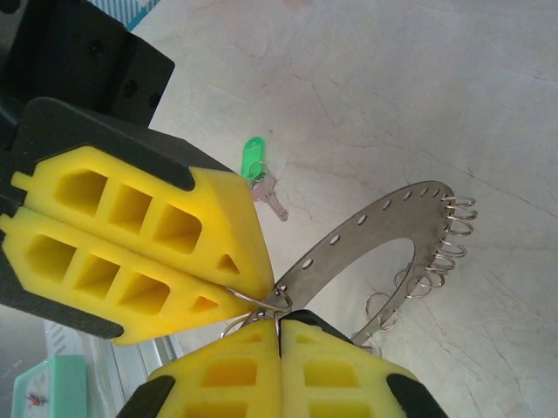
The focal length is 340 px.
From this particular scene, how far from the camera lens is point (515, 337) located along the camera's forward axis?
0.604 feet

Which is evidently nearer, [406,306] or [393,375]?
[393,375]

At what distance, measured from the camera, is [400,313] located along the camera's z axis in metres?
0.215

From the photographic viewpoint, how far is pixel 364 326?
0.215m

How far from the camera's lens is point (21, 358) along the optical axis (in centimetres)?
37.4

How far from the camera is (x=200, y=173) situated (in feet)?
0.265

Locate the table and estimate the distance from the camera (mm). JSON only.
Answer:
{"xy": [436, 87], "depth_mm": 259}

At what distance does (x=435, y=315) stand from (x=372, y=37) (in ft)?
0.791

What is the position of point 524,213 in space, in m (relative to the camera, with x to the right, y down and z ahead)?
(0.149, 0.002, 0.203)

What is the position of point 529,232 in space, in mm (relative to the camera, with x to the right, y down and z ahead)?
(149, 13, 199)

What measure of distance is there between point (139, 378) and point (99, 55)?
0.903ft

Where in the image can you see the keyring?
[349, 244]

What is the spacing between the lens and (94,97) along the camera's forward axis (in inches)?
4.36

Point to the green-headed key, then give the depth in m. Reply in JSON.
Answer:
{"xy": [259, 174], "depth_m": 0.303}

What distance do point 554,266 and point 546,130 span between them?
0.287ft

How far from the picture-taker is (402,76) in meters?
0.277

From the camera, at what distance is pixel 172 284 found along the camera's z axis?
8.5cm

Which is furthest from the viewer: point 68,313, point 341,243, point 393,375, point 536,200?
point 536,200

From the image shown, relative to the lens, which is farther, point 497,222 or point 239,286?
point 497,222

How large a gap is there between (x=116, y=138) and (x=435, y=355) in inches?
8.05
